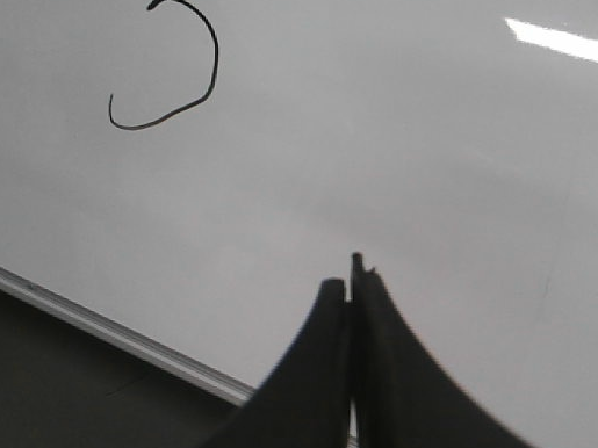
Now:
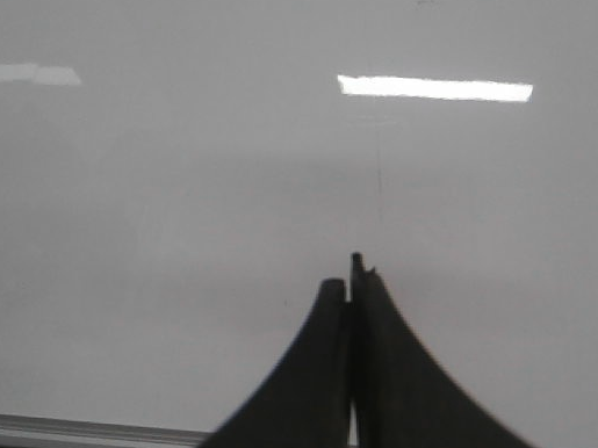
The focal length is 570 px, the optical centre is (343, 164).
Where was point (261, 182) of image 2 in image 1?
[438, 255]
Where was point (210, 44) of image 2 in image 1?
[425, 122]
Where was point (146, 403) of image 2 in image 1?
hidden
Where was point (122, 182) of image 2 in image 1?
[320, 215]
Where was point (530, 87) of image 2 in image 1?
out of view
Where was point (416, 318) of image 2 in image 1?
[544, 415]
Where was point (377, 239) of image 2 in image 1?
[530, 339]
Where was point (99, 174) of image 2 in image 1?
[303, 202]
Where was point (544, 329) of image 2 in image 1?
out of view
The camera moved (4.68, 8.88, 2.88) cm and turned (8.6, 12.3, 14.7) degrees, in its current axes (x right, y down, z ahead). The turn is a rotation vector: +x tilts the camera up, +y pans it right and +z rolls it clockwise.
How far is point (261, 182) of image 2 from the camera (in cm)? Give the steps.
Same point in image 1: (438, 255)
Lens distortion: small
Corrected for the turn = (438, 255) rotated by (-8.6, -12.3, -14.7) degrees = (348, 330)
Shift in y = 330 - 182 = 148 px
Pixels from centre = 330 - 164 = 166 px
Depth = (focal length * move down - pixels from centre * move ahead) / shift = (570 * 8.88 - 166 * 2.88) / 148 = (5061.6 - 478.08) / 148 = 4583.52 / 148 = 31.0 cm
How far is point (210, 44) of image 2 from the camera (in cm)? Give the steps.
Same point in image 1: (425, 122)
Lens distortion: small
Corrected for the turn = (425, 122) rotated by (-8.6, -12.3, -14.7) degrees = (301, 203)
Shift in y = 203 - 44 = 159 px
Pixels from centre = 203 - 164 = 39 px
Depth = (focal length * move down - pixels from centre * move ahead) / shift = (570 * 8.88 - 39 * 2.88) / 159 = (5061.6 - 112.32) / 159 = 4949.28 / 159 = 31.1 cm
